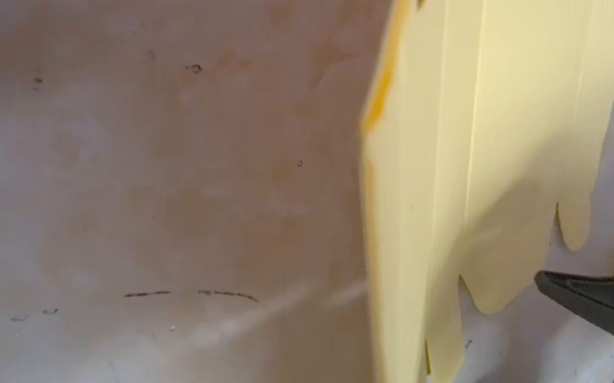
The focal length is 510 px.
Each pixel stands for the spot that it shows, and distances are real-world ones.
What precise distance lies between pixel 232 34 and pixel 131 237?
0.07m

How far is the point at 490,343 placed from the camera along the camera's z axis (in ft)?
0.91

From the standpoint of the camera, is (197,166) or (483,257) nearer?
(197,166)

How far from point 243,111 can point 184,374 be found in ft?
0.30

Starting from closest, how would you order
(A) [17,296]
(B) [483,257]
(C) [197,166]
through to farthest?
(A) [17,296] → (C) [197,166] → (B) [483,257]

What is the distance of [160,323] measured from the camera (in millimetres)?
186

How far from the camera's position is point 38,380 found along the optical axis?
0.17 metres

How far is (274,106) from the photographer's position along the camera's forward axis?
0.658ft

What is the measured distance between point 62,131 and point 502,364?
0.815 feet

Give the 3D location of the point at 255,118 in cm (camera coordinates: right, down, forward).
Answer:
(-1.8, -2.6, 19.7)

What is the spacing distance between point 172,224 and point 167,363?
4.5cm

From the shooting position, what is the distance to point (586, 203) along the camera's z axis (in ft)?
1.04

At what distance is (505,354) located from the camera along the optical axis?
28.6cm

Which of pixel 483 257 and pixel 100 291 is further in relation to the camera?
pixel 483 257

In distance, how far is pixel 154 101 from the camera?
0.588ft

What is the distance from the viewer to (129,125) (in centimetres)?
17.6

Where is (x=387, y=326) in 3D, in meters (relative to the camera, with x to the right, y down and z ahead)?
(0.014, 0.021, 0.084)
